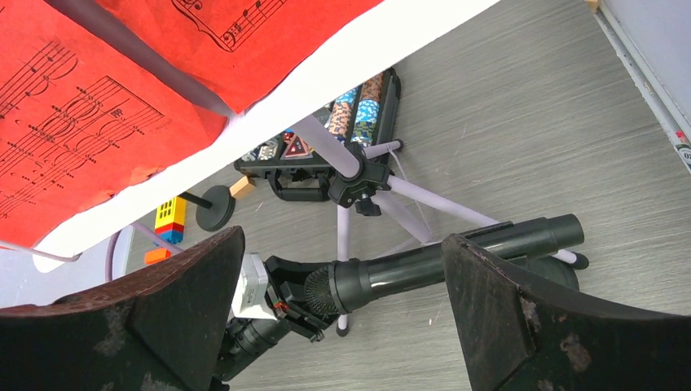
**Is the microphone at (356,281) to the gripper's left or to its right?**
right

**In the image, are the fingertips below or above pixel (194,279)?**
The fingertips appear above pixel (194,279) in the image.

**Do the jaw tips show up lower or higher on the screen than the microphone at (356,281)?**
In the picture, the jaw tips appear higher than the microphone at (356,281).

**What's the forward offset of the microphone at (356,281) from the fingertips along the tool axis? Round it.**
Roughly 3 inches ahead of the tips.

